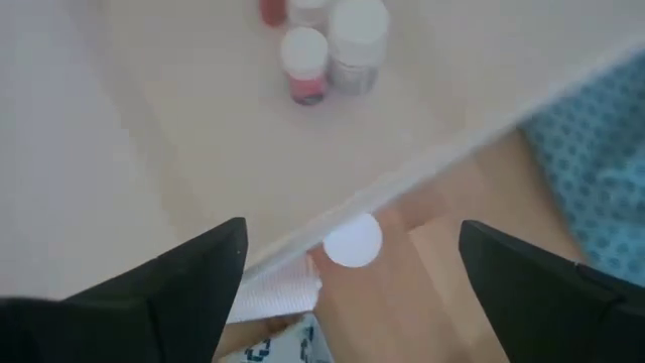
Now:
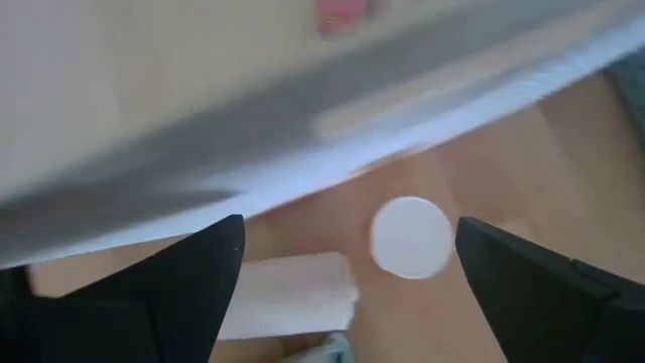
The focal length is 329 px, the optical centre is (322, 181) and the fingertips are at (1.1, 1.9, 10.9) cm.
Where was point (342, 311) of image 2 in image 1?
[309, 297]
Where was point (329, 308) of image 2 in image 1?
[299, 294]
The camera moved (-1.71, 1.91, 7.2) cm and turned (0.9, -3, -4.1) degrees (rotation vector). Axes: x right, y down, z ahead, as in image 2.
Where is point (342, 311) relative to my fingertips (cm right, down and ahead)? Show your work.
Same point in image 1: (309, 297)
Lens distortion: small
Corrected for the turn = (309, 297) rotated by (-0.9, 3, 4.1) degrees = (318, 302)
Parallax in x = 318 - 342 = -24 px
Pixels from centre = 318 - 322 = -4 px
Depth = (focal length * move right - pixels from centre * move ahead) / parallax = (329 * (-1.71) - (-4) * 7.2) / (-24) = (-562.59 - (-28.8)) / (-24) = -533.79 / (-24) = 22.2 cm
Right of the camera = (x - centre x) * depth / focal length = (342 - 322) * 22.2 / 329 = 1.3 cm
Down from the camera = (y - centre y) * depth / focal length = (311 - 181) * 22.2 / 329 = 8.8 cm
Offset = (right, down, depth) - fingertips = (1.3, 8.8, 22.2) - (1.1, 1.9, 10.9) = (0.2, 6.9, 11.3) cm
Between the fingers? no
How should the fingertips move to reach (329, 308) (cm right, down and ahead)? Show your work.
Same point in image 1: (299, 294)
Lens distortion: small
Corrected for the turn = (299, 294) rotated by (-0.9, 3, 4.1) degrees = (308, 298)
Parallax in x = 308 - 329 = -21 px
Pixels from centre = 308 - 322 = -14 px
Depth = (focal length * move right - pixels from centre * move ahead) / parallax = (329 * (-1.71) - (-14) * 7.2) / (-21) = (-562.59 - (-100.8)) / (-21) = -461.79 / (-21) = 22.0 cm
Right of the camera = (x - centre x) * depth / focal length = (329 - 322) * 22.0 / 329 = 0.5 cm
Down from the camera = (y - centre y) * depth / focal length = (308 - 181) * 22.0 / 329 = 8.5 cm
Offset = (right, down, depth) - fingertips = (0.5, 8.5, 22.0) - (1.1, 1.9, 10.9) = (-0.6, 6.6, 11.1) cm
Between the fingers? no
